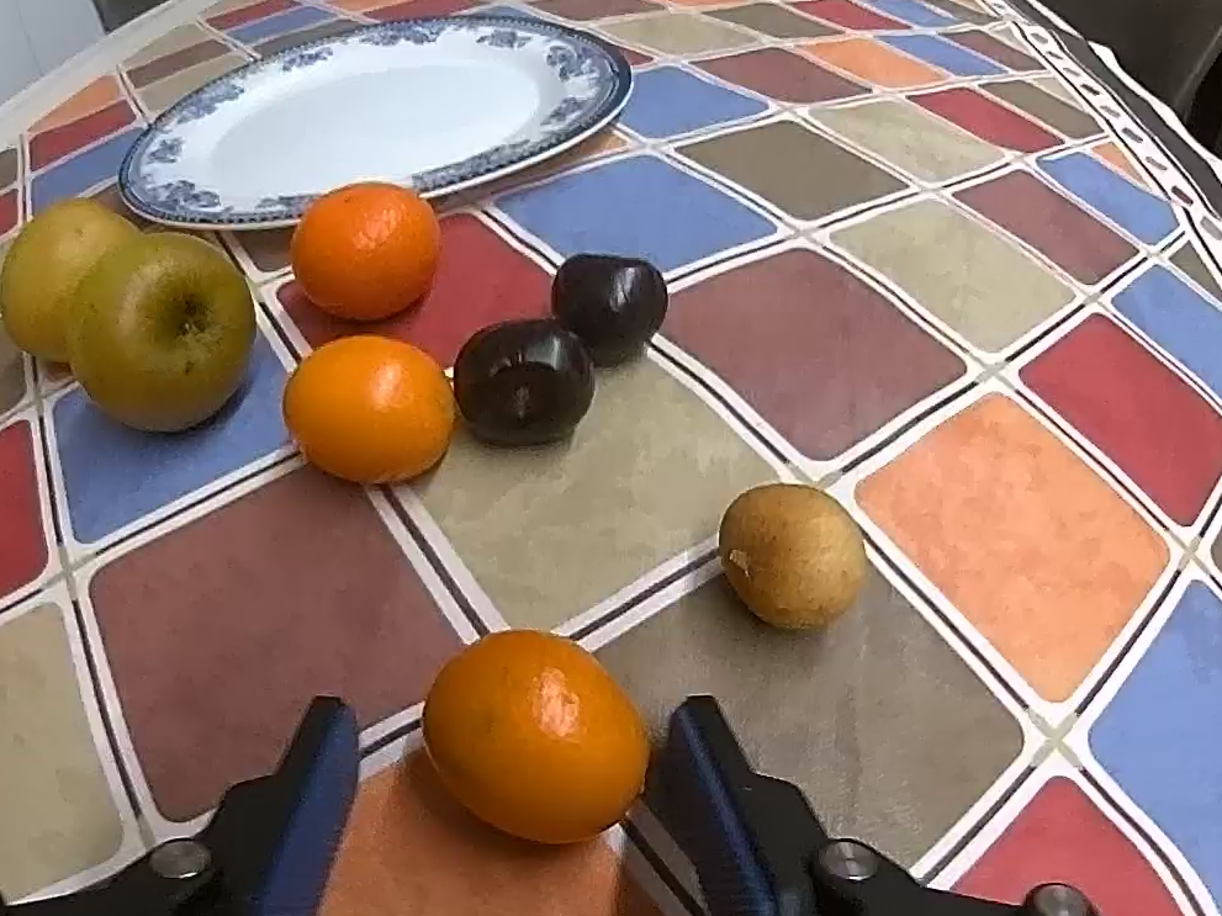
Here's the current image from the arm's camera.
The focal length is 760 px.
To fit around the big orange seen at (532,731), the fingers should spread 1.1 inches.
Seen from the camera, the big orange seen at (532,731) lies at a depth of 4.0 inches.
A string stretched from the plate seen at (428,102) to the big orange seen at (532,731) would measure 11.0 inches.
